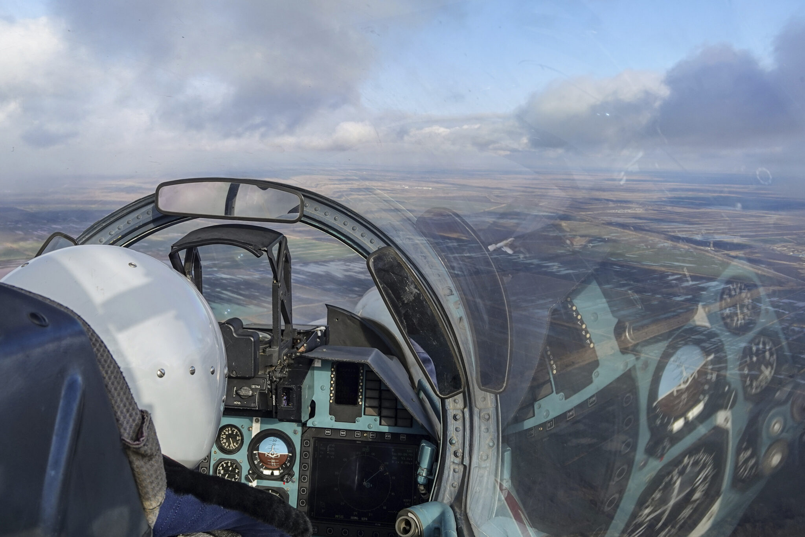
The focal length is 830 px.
Q: In this image, is the multifunction display screen at pixel <361, 480> narrower than 0.1 meters?
A: nope
Q: Length of the mirror housing at pixel <228, 200> (longest side)?
A: Roughly 0.25 meters at its longest.
Q: Find the depth of the mirror housing at pixel <228, 200>.
A: It's roughly 1.39 meters from the lens.
